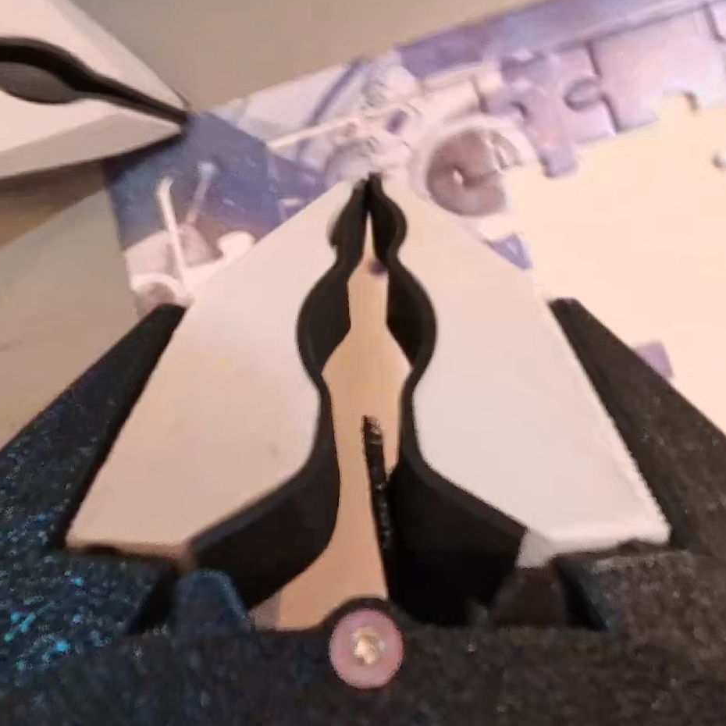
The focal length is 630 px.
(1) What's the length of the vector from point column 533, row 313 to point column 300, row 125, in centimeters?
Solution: 10.5 cm.
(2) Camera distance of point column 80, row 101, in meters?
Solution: 0.144 m.
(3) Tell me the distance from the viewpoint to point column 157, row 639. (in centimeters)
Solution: 5.8 cm.
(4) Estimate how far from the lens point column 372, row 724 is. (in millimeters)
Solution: 54 mm.
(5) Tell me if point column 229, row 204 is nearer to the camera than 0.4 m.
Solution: Yes.
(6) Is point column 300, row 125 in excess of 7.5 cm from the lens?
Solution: Yes.
